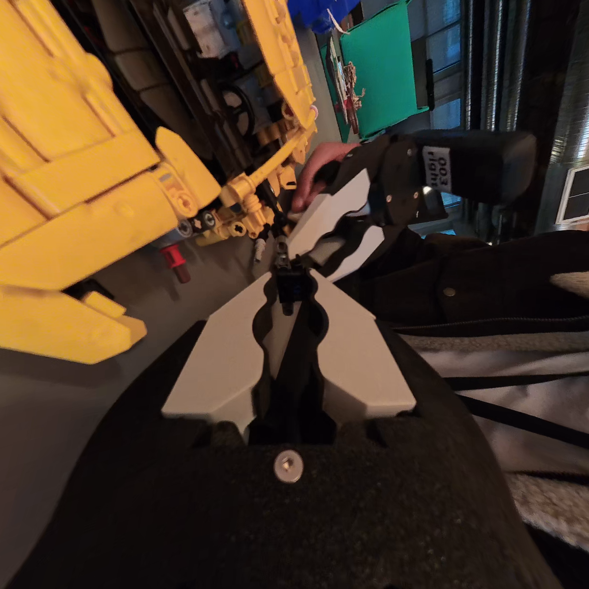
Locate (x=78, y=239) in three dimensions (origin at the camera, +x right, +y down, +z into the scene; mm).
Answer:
(-45, -11, 51)

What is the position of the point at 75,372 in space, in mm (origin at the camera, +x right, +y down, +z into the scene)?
(-69, 25, 77)

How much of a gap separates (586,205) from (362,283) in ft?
13.259

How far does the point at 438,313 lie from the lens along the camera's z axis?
352mm

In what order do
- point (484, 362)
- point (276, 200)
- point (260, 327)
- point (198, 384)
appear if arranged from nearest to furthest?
1. point (198, 384)
2. point (260, 327)
3. point (276, 200)
4. point (484, 362)

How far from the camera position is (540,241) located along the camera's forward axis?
0.354 meters

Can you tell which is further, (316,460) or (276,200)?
(276,200)

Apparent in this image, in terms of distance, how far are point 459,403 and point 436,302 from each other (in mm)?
339

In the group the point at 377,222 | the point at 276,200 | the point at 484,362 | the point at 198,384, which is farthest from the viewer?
the point at 484,362

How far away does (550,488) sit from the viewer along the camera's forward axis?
0.650 feet

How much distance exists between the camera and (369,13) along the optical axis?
475.5 cm

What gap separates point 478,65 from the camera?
14.587 ft

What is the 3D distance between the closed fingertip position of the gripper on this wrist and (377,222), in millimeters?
119

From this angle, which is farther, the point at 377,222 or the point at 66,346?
the point at 377,222

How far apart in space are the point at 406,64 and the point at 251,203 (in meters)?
1.356

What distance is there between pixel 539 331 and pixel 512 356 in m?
0.040

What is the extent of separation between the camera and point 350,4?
0.440m

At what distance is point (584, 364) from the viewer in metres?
0.254

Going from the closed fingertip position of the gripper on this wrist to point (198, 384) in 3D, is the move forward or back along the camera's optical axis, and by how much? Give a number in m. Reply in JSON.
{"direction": "back", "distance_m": 0.083}

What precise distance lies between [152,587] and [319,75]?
689 millimetres

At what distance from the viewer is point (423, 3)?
14.741 feet

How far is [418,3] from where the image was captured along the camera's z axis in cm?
451.6

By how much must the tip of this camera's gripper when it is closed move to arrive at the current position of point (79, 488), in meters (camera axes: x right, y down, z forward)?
(-0.043, 0.053, -0.103)

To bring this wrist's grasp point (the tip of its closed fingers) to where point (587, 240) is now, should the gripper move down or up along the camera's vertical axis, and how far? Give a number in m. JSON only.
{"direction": "up", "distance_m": 0.057}

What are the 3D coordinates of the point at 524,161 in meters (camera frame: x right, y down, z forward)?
(0.146, -0.084, 0.157)

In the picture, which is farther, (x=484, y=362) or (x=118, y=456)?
(x=484, y=362)

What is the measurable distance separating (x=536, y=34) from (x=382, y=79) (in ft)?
14.997
